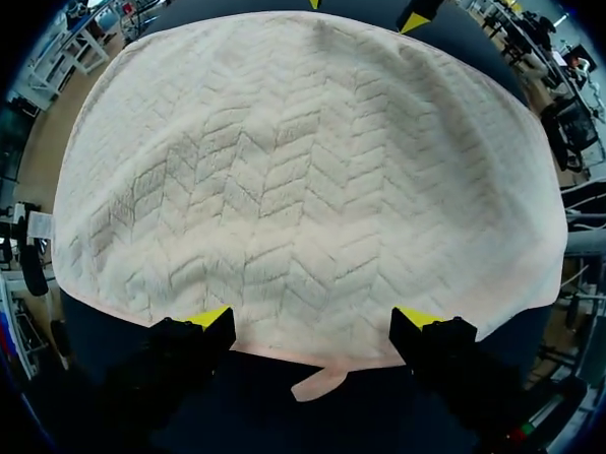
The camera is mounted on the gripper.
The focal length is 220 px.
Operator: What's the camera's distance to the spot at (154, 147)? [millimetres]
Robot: 124 mm
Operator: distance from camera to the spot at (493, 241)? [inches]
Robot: 5.2 in
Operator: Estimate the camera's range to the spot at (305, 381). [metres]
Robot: 0.113 m
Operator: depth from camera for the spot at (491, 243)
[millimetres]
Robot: 133 mm
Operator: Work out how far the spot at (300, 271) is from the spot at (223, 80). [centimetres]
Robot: 15.3 cm
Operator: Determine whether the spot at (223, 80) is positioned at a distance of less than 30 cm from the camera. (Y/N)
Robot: Y
